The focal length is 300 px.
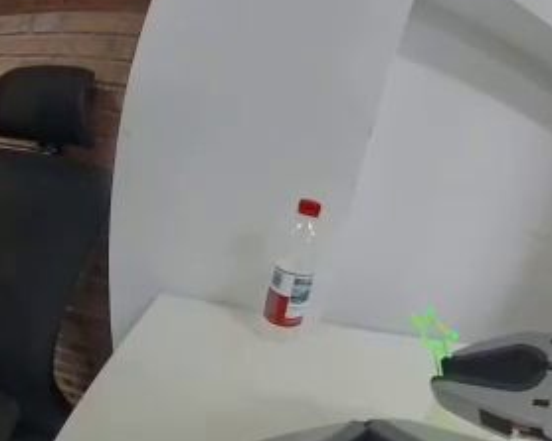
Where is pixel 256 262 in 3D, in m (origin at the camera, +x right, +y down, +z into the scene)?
(-0.035, 0.070, 0.513)

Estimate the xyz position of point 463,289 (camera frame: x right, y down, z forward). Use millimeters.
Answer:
(482, 167, 656)

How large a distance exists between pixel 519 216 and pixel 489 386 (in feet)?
2.148

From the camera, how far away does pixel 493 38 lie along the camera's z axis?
534 mm

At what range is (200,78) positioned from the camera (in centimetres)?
45.9

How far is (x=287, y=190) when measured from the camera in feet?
1.587

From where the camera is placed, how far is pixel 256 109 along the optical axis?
462 millimetres

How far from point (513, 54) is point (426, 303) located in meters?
0.654

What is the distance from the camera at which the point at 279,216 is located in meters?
0.493

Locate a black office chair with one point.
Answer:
(18, 256)

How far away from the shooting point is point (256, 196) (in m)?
0.490

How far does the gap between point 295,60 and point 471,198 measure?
1.621 feet

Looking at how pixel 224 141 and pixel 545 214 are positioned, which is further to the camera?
pixel 545 214

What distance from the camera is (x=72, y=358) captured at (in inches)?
32.93

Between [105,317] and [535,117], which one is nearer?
[535,117]

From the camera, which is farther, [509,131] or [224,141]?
[509,131]

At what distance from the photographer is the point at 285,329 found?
43.3cm

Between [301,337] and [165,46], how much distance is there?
0.517 meters
